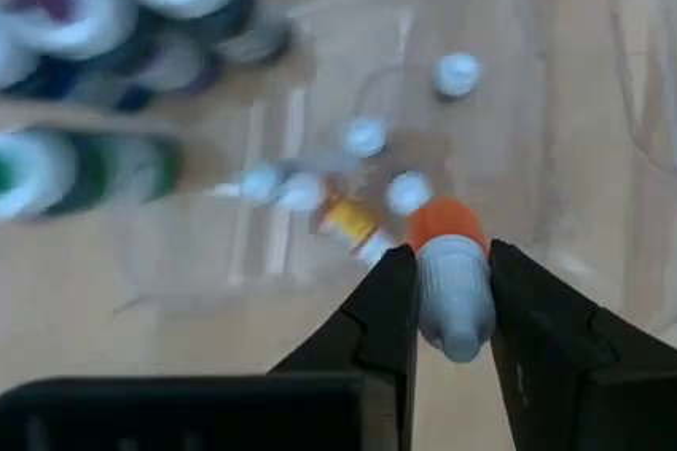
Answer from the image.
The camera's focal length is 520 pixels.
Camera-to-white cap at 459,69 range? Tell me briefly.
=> Approximately 21.7 cm.
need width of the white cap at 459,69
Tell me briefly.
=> Around 1.9 cm, I'd say.
